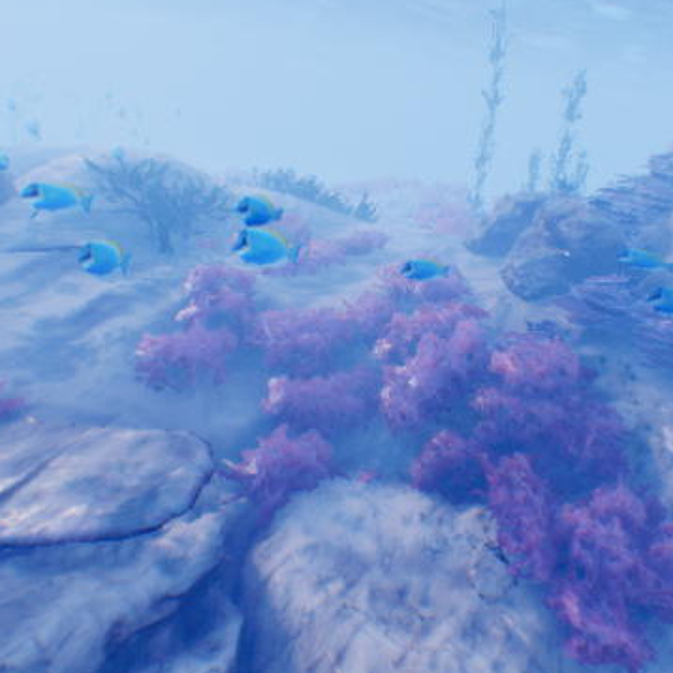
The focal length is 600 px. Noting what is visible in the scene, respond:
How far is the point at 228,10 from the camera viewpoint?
1873 inches

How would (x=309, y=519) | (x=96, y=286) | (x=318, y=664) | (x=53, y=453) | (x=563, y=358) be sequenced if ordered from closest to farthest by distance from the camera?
1. (x=318, y=664)
2. (x=53, y=453)
3. (x=309, y=519)
4. (x=563, y=358)
5. (x=96, y=286)

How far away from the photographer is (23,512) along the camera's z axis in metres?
6.53

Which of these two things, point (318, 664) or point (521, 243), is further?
point (521, 243)

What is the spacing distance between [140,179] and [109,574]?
10.0 meters

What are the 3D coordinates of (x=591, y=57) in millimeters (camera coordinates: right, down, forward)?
(18692, -20476, 40358)

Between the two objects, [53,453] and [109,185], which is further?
[109,185]

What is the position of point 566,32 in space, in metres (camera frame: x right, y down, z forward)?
(14.33, -18.88, 34.25)

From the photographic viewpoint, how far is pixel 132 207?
1450 cm

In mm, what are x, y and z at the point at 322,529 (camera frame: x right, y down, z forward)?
(-125, 2517, 8386)

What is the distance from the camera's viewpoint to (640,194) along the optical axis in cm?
1387

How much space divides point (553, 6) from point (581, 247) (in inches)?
945

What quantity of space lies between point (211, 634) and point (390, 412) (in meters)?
4.25

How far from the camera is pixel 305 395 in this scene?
396 inches

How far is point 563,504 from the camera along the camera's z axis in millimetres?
7903

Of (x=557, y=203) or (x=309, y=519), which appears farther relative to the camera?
(x=557, y=203)

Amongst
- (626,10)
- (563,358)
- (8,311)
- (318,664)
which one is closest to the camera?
(318,664)

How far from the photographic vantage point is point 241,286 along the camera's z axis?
1241 cm

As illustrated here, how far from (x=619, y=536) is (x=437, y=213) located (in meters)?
15.8

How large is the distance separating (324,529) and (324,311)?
4118 millimetres

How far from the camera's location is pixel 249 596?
7.91 meters

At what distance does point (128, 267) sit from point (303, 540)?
6.82 metres

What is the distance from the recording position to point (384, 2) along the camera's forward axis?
1383 inches
